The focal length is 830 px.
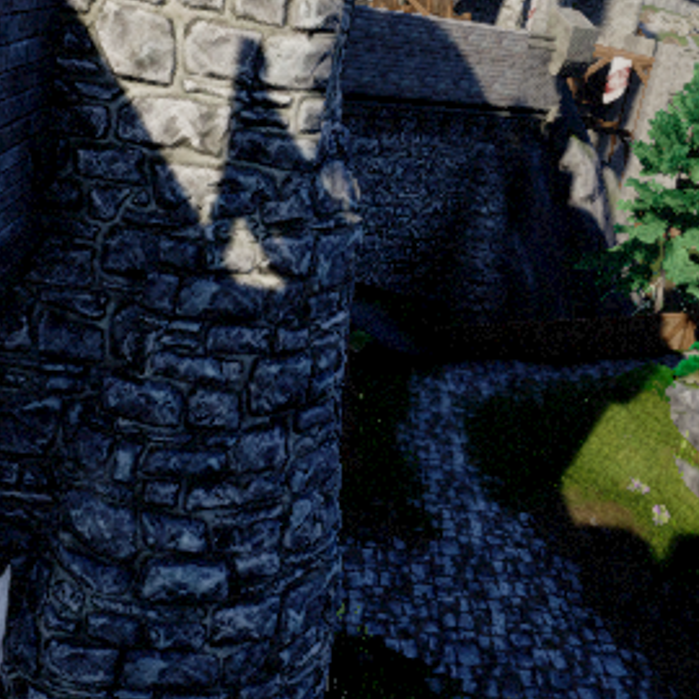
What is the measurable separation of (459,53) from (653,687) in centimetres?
1784

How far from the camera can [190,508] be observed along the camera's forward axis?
9639 mm

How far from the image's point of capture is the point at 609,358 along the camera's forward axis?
27.9m

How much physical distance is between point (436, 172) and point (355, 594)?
14.9 meters

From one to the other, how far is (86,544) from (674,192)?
849 inches

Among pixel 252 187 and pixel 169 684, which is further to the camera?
pixel 169 684

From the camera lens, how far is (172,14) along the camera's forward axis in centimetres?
775

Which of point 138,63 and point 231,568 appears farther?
point 231,568

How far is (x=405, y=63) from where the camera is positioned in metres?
24.3

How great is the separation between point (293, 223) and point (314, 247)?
0.36m

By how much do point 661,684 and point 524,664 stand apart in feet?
8.41

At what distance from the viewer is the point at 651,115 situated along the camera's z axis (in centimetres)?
4406

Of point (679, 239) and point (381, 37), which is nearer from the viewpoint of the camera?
point (381, 37)

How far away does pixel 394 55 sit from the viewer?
24020 mm

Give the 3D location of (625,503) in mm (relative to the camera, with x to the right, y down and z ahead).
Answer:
(6853, 3573, 21400)

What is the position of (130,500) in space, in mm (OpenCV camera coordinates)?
(-2319, 1492, 9652)

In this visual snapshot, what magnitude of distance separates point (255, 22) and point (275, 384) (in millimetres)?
3871

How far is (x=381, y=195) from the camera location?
88.3 feet

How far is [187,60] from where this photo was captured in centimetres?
796

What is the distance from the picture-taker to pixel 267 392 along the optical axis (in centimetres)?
934

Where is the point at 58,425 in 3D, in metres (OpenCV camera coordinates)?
(-3.19, 0.72, 9.78)

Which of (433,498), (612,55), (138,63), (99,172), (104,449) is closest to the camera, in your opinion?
(138,63)

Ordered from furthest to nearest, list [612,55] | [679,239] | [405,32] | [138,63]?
[612,55] > [679,239] > [405,32] > [138,63]
